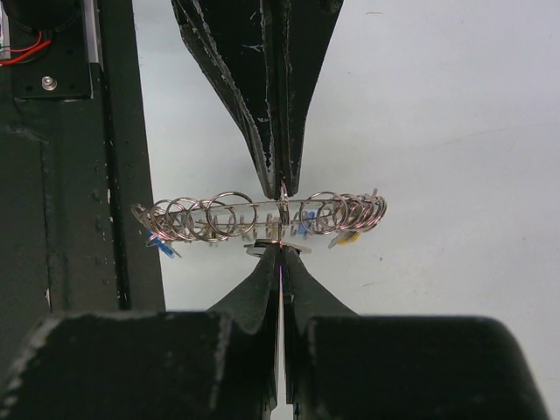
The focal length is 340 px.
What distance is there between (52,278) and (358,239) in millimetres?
327

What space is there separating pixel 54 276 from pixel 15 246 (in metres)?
0.046

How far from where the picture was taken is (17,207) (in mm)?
331

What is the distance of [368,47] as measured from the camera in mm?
463

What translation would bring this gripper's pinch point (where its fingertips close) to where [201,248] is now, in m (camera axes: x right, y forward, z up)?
(-0.088, 0.219, -0.022)

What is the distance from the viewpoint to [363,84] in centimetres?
45.1

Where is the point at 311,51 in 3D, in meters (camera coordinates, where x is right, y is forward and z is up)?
(0.009, 0.105, 0.050)

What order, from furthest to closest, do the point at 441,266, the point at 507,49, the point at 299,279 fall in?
the point at 507,49, the point at 441,266, the point at 299,279

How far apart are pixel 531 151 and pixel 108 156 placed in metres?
0.567

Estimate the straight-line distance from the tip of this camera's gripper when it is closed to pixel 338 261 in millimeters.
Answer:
264

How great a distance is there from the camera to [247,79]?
0.107 m

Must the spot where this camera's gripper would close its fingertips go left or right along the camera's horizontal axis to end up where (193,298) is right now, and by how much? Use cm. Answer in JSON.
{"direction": "left", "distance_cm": 9.4}

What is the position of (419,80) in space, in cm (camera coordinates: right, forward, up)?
(18.9, 47.4, 18.5)

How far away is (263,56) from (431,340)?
0.095 m

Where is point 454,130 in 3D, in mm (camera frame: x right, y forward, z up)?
(237, 473, 113)

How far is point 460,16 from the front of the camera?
51.0 centimetres

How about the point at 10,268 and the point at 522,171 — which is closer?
the point at 10,268

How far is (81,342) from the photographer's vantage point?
3.3 centimetres

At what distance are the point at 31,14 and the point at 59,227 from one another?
212 mm

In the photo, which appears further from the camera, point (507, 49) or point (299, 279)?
point (507, 49)

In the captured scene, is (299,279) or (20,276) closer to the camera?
(299,279)

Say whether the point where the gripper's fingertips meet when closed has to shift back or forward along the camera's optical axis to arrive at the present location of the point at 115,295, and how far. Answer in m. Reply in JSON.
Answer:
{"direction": "forward", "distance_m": 0.190}

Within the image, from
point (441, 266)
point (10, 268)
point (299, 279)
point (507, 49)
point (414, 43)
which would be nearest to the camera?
point (299, 279)

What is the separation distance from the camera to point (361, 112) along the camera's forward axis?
44.3 cm

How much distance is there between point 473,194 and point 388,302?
7.68 inches

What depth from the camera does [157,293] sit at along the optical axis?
0.354 metres

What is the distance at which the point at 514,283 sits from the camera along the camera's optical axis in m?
0.449
